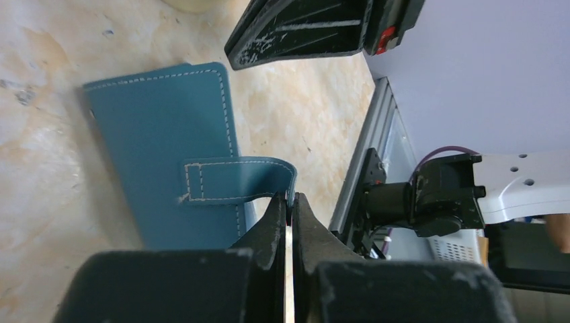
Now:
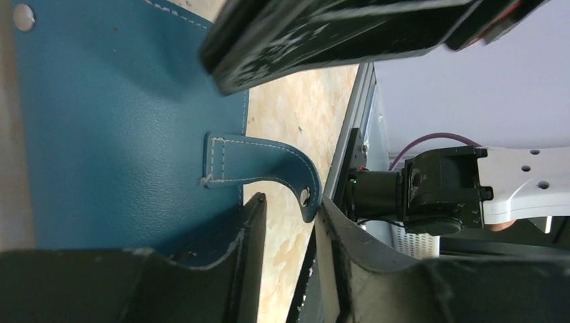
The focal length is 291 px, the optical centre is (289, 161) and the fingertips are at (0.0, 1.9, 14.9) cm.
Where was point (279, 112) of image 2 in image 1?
[288, 137]
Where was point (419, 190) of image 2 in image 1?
[422, 193]
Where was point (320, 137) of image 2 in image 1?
[331, 156]
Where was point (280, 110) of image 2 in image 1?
[289, 135]
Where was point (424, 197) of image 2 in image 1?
[425, 198]
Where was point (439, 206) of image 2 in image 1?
[439, 204]
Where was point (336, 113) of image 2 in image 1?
[348, 136]
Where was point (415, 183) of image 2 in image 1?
[419, 187]
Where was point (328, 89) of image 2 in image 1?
[337, 117]
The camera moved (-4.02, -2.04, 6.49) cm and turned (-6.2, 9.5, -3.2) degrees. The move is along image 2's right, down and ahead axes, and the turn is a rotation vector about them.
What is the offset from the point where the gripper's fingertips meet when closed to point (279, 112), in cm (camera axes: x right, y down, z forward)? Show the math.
In image 1: (288, 137)
Lens distortion: small
Corrected for the turn = (288, 137) rotated by (6.2, -9.5, 3.2) degrees = (241, 103)
Parallax in x = 241 - 279 = -38 px
Pixels from centre = 241 - 289 = -48 px
Depth = (focal length * move right - pixels from centre * move ahead) / parallax = (291 * (-4.02) - (-48) * 6.49) / (-38) = (-1169.82 - (-311.52)) / (-38) = -858.3 / (-38) = 22.6 cm
Right of the camera = (x - centre x) * depth / focal length = (279 - 289) * 22.6 / 291 = -0.8 cm
Down from the camera = (y - centre y) * depth / focal length = (112 - 161) * 22.6 / 291 = -3.8 cm
Offset = (right, down, depth) - fingertips = (-0.8, -3.8, 22.6) - (0.0, 1.9, 14.9) = (-0.8, -5.7, 7.7) cm
Between the fingers? no
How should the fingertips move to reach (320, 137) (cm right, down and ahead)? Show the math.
In image 1: (331, 156)
Lens distortion: small
Corrected for the turn = (331, 156) rotated by (6.2, -9.5, 3.2) degrees = (284, 125)
Parallax in x = 284 - 320 = -36 px
Pixels from centre = 284 - 289 = -5 px
Depth = (focal length * move right - pixels from centre * move ahead) / parallax = (291 * (-4.02) - (-5) * 6.49) / (-36) = (-1169.82 - (-32.45)) / (-36) = -1137.37 / (-36) = 31.6 cm
Right of the camera = (x - centre x) * depth / focal length = (320 - 289) * 31.6 / 291 = 3.4 cm
Down from the camera = (y - centre y) * depth / focal length = (137 - 161) * 31.6 / 291 = -2.6 cm
Offset = (right, down, depth) - fingertips = (3.4, -2.6, 31.6) - (0.0, 1.9, 14.9) = (3.4, -4.5, 16.7) cm
Between the fingers? no
